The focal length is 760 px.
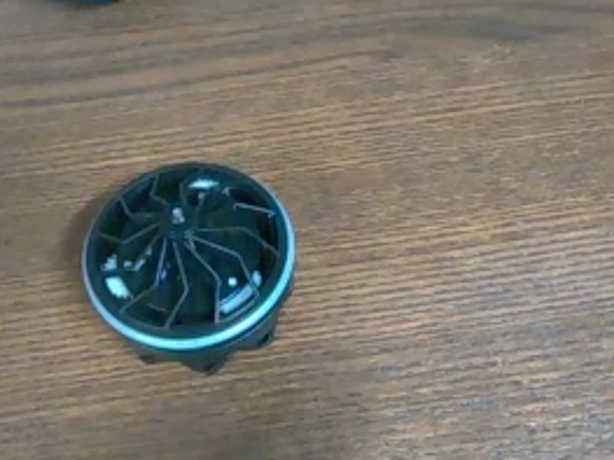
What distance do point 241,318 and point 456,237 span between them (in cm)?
7.1

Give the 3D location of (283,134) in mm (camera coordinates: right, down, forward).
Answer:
(-7, -29, 234)

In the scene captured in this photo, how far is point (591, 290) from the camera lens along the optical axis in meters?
0.20

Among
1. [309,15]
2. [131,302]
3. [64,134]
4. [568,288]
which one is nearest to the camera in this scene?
[131,302]

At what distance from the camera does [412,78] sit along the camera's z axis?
0.25 meters

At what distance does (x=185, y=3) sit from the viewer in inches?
10.42

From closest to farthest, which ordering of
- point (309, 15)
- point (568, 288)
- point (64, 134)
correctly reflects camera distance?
point (568, 288)
point (64, 134)
point (309, 15)

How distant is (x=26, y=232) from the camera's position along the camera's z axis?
0.711 feet

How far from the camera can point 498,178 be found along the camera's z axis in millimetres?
225

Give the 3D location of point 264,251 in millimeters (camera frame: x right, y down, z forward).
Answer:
(-10, 5, 186)

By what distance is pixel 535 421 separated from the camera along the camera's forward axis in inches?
7.35

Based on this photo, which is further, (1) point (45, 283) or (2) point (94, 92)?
(2) point (94, 92)

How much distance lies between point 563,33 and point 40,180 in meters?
0.18

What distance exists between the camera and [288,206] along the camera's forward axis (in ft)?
0.72

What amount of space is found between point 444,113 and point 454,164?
0.064 feet

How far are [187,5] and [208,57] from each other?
2.6 cm

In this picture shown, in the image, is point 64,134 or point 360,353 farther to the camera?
point 64,134

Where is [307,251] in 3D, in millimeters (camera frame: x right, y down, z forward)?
(0, 6, 213)

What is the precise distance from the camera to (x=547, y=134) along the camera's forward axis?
23.4 centimetres

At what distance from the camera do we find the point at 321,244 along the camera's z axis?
0.701ft

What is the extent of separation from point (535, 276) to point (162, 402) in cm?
10.5

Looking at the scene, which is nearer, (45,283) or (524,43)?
(45,283)
